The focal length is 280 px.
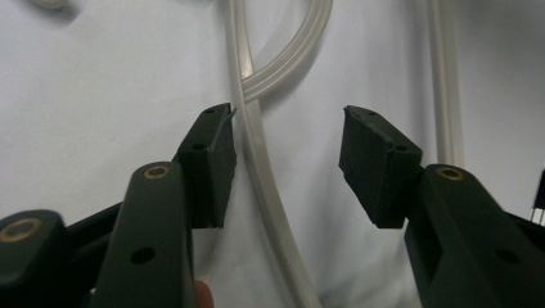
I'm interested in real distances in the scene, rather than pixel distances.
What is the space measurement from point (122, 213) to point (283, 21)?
121 millimetres

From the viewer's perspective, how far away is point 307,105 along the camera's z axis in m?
0.14

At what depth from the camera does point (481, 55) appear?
17.3 cm

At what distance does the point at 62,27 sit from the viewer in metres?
0.11

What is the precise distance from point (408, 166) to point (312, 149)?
5.8 centimetres

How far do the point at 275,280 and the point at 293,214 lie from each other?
28 millimetres

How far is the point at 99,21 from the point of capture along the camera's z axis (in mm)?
117

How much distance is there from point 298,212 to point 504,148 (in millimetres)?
135

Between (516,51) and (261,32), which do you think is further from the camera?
(516,51)

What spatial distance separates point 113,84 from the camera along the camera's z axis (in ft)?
0.37

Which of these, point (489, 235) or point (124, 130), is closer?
point (489, 235)

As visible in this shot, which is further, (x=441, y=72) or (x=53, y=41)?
(x=441, y=72)

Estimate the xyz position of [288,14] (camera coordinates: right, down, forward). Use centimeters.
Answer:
(0.8, -7.2, 14.2)

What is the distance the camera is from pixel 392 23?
15.9 cm

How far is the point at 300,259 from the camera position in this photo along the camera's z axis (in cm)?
11.7

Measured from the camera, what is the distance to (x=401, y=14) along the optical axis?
0.533ft

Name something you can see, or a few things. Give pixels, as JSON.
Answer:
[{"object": "hanger", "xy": [268, 173]}]

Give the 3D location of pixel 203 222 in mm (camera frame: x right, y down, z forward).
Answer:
(-19, 19, 78)
